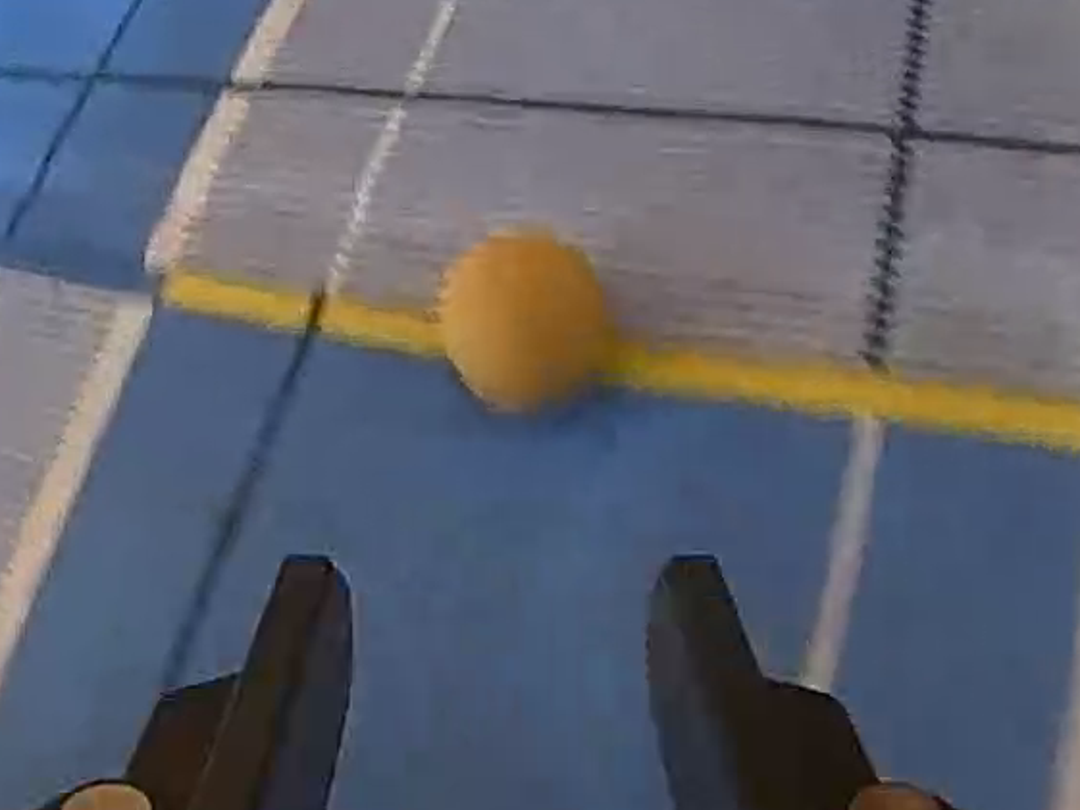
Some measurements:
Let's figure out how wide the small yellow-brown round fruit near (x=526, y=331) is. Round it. 1in
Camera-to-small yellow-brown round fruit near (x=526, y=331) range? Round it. 7in
